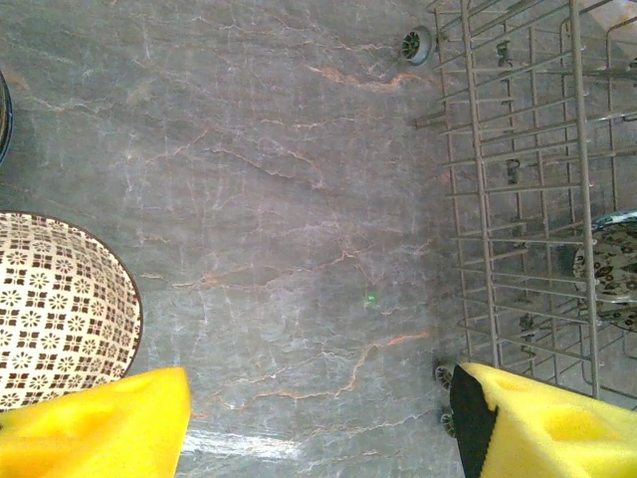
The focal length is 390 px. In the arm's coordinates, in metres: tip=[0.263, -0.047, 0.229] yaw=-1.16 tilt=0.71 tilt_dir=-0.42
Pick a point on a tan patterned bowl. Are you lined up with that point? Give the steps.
Tan patterned bowl: pixel (70, 296)
Spot straight below the gripper: (159, 291)
Gap right in the image ≈ -0.056 m
Gap up in the image ≈ 0.002 m
Image right, in the arm's axes = (cos(yaw), sin(yaw)) = (cos(-1.16), sin(-1.16)) = (0.399, -0.917)
Image up, in the arm's axes = (-sin(yaw), cos(yaw)) = (0.917, 0.399)
Move = gap right * image right + gap up * image up = -0.056 * (0.399, -0.917) + 0.002 * (0.917, 0.399) = (-0.021, 0.052) m
Target = tip + move = (0.263, -0.047) + (-0.021, 0.052) = (0.242, 0.005) m
Length of the move = sqrt((-0.021)^2 + 0.052^2) = 0.056 m
Lined up (within 0.02 m)? 0.056 >= 0.02, so no
